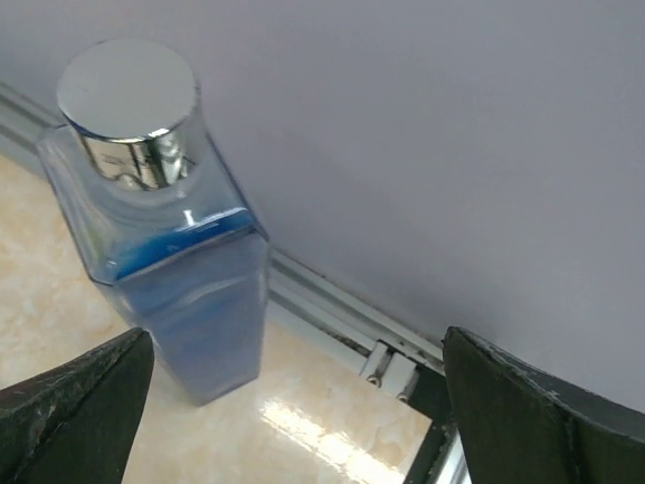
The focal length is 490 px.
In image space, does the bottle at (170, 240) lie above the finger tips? Yes.
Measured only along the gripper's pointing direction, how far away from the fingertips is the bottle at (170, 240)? 2.6 cm.
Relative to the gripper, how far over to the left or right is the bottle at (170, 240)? Left: 4.1 cm.
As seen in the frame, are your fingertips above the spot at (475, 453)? Yes.
